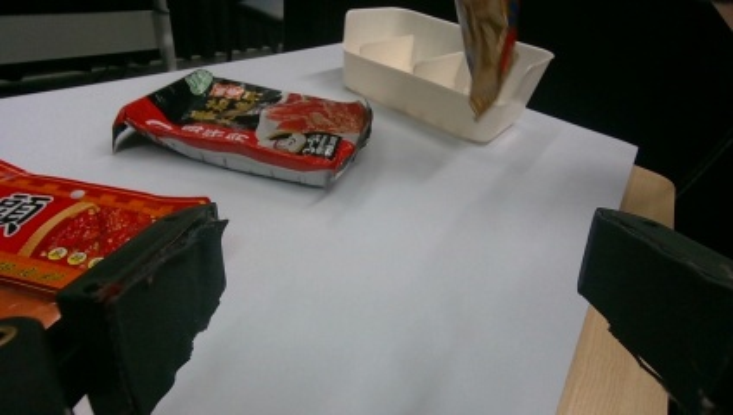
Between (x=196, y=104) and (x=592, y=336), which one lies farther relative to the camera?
(x=196, y=104)

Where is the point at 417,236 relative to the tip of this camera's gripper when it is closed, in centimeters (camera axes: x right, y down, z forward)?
(2.8, 1.3, 16.5)

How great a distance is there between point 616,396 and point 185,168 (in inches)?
12.89

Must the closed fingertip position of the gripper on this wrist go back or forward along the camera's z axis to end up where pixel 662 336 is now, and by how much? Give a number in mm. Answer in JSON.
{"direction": "back", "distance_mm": 43}

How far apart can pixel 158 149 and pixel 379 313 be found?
237mm

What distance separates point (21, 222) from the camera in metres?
0.216

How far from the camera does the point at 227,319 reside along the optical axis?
7.81 inches

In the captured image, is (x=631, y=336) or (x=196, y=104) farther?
(x=196, y=104)

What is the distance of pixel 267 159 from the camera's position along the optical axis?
0.943 ft

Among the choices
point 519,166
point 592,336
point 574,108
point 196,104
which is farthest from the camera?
point 574,108

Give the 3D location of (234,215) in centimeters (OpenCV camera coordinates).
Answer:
(-9.4, 0.5, 26.6)

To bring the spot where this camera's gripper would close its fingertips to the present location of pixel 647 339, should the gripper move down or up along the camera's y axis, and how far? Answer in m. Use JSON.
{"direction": "down", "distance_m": 0.019}

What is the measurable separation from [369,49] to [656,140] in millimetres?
564

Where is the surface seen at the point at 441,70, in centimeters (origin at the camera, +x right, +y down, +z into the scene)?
(9.8, -18.0, 48.8)

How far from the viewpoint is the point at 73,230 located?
215 mm

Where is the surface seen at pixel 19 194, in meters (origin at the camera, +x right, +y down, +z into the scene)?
(-0.216, -0.008, 0.232)

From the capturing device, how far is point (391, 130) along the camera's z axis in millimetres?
419

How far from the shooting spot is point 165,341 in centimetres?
6.8

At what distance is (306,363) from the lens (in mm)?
186

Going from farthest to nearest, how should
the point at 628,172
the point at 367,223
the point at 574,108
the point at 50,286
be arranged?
the point at 574,108 > the point at 628,172 > the point at 367,223 > the point at 50,286

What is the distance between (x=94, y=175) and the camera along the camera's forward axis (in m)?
0.276

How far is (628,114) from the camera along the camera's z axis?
0.687m

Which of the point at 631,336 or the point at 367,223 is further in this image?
the point at 367,223

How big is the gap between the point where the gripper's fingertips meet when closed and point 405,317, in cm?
11.9

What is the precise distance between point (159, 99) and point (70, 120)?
83mm

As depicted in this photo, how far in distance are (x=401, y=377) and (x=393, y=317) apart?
3.6cm
